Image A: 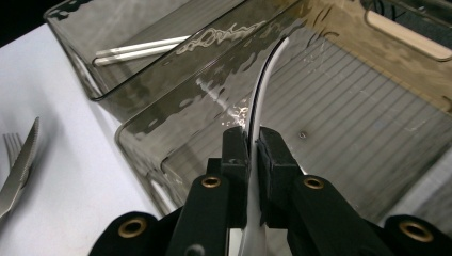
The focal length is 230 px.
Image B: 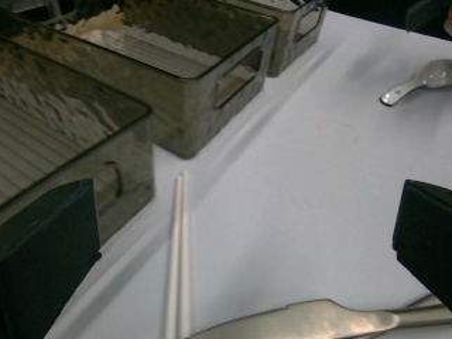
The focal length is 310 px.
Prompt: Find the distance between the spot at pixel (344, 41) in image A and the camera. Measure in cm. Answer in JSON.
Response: {"estimate_cm": 25.9}

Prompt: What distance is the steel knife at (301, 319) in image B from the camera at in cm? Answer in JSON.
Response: {"estimate_cm": 16.5}

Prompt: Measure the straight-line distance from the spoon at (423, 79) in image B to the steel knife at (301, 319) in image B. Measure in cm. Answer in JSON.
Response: {"estimate_cm": 35.8}

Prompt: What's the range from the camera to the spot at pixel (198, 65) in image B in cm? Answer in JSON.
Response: {"estimate_cm": 37.2}

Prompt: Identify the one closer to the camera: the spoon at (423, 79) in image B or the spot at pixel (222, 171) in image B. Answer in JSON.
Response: {"estimate": "spot at pixel (222, 171) in image B"}

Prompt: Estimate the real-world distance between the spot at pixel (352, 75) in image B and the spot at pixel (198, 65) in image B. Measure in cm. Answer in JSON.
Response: {"estimate_cm": 19.6}

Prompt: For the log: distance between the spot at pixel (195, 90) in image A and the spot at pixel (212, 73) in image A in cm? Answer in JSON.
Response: {"estimate_cm": 2.1}

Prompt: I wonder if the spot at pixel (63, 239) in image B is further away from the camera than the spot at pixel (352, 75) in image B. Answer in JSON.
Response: {"estimate": false}

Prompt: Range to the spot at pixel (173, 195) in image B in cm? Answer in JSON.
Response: {"estimate_cm": 23.5}

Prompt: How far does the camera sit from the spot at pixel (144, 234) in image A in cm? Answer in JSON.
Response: {"estimate_cm": 5.4}

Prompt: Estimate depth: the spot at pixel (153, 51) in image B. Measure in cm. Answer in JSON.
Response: {"estimate_cm": 38.7}

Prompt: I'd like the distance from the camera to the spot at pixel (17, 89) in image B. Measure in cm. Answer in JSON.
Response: {"estimate_cm": 26.3}

